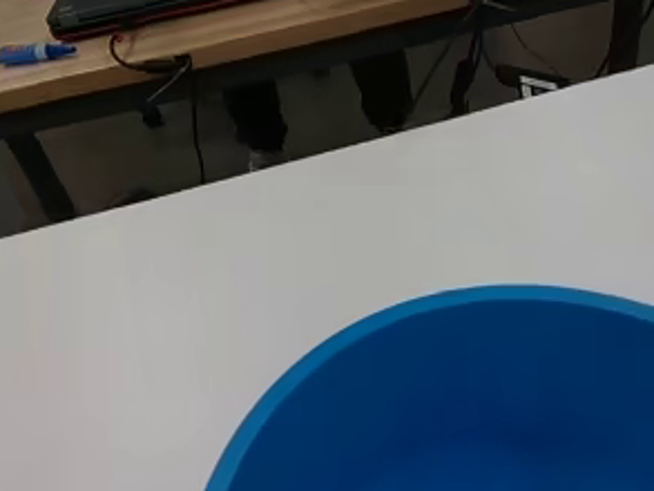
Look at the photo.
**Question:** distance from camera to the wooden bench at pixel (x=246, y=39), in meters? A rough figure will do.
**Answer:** 0.92 meters

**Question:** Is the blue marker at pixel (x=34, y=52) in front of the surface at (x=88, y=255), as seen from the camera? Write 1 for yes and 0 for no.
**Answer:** 0

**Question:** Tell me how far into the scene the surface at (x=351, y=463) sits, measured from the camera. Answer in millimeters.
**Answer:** 246 millimeters

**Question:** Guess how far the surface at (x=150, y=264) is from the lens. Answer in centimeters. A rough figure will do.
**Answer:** 41 centimeters

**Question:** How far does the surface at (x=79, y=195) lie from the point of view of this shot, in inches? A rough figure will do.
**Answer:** 81 inches

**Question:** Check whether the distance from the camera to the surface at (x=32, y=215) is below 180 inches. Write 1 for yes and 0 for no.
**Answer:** 1

